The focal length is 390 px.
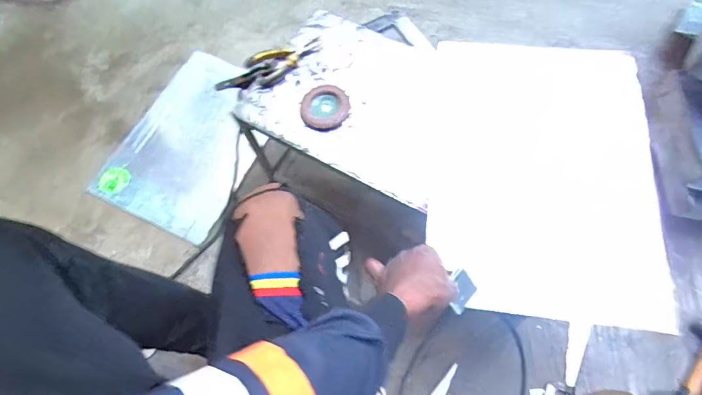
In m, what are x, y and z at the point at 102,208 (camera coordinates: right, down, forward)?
(-0.631, 0.029, 1.002)

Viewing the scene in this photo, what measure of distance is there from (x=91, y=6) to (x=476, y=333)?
56.37 inches

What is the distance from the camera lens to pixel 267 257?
1.279 ft

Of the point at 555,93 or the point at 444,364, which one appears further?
the point at 444,364

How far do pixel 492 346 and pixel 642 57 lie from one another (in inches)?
34.78

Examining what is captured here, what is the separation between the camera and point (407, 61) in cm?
77.4

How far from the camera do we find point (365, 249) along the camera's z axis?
92.2 centimetres

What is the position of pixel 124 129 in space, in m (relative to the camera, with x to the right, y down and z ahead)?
(-0.633, -0.191, 1.100)

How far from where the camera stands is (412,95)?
0.75 m

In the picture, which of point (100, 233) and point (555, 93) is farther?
point (100, 233)

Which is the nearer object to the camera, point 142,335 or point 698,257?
point 142,335

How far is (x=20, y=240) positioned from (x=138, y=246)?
51.4cm

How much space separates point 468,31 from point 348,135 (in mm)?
691

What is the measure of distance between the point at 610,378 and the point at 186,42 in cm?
144.3

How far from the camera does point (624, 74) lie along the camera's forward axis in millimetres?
715

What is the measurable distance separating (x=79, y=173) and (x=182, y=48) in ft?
1.68

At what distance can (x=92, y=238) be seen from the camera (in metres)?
0.96

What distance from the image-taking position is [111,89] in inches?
43.68

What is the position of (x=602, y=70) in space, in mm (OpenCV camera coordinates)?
(464, -234, 726)

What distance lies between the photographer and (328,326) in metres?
0.33

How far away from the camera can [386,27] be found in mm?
1159

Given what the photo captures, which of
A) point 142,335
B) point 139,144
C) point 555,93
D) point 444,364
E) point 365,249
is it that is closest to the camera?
point 142,335

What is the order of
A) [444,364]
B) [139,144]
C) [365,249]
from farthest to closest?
[139,144], [365,249], [444,364]
